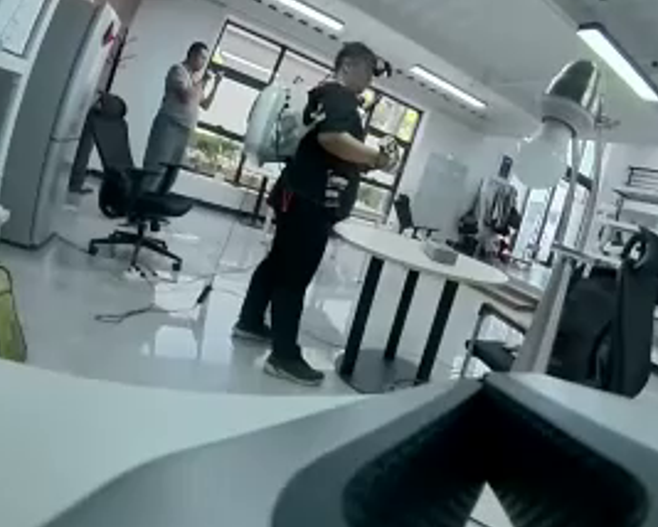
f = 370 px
Query: How far is pixel column 629, row 284 from me, looking through this camera?
Options: 89 cm | 144 cm | 34 cm | 55 cm
Result: 89 cm
Query: Going by depth from the camera, is pixel column 437, row 43 the nearer one relative to pixel column 417, row 343?
Options: Yes | No
Result: No
Query: Depth ordering question: pixel column 156, row 141 in front of pixel column 629, row 40 relative to the camera?
Options: No | Yes
Result: No
Query: Order pixel column 208, row 257 and pixel column 232, row 370 by distance to the camera: which is closest?
Options: pixel column 208, row 257 | pixel column 232, row 370
Result: pixel column 232, row 370
Query: Length of the straight line joining pixel column 417, row 343 and pixel column 437, row 43?
Options: 317 cm | 474 cm | 1061 cm | 709 cm
Result: 317 cm
